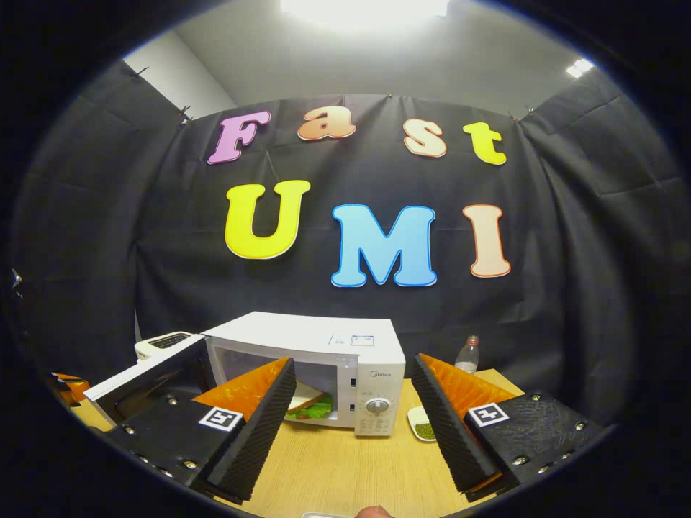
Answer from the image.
From the lens, the small dish located at column 423, row 428 is about 13.1 in away.
The vector from the food located at column 314, row 409 to the small dish located at column 423, row 428 has a length of 9.1 in.
Of the food located at column 314, row 409 and the bottle located at column 466, row 353, the one farther from the camera is the bottle.
The depth of the spot at column 421, row 167 is 29.1 in.
The direct distance between the spot at column 172, row 191 and the bottle located at column 466, row 353 works out to 48.9 in.
The spot at column 167, row 308 lies at a distance from the spot at column 421, row 167 of about 45.6 in.
The range from the camera to the spot at column 259, row 398 is 3.4 in.
The estimated depth of the spot at column 200, row 296 from the camera is 28.7 in.
